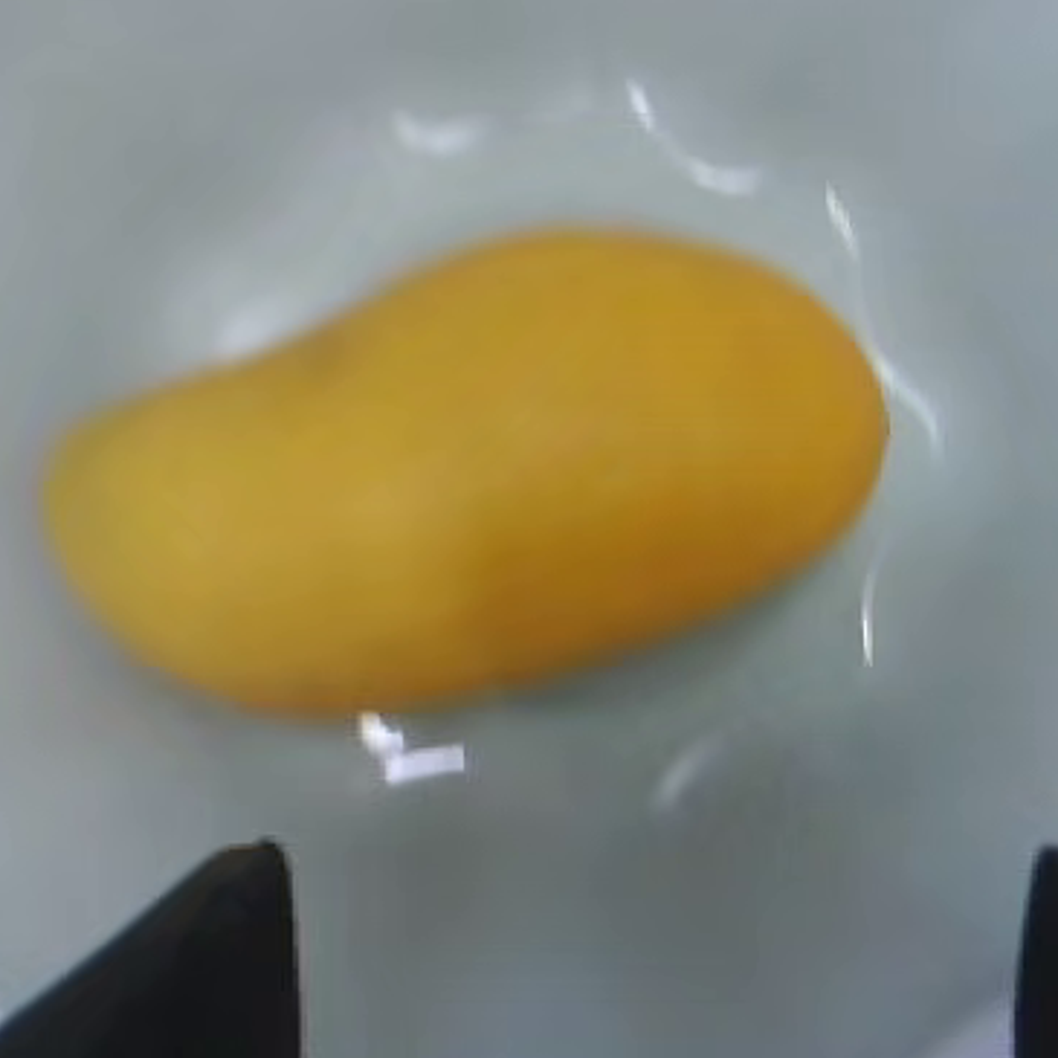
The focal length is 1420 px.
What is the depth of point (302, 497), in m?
0.17
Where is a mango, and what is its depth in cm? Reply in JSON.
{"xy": [569, 444], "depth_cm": 17.8}
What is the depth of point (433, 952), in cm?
22.7
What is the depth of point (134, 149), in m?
0.21
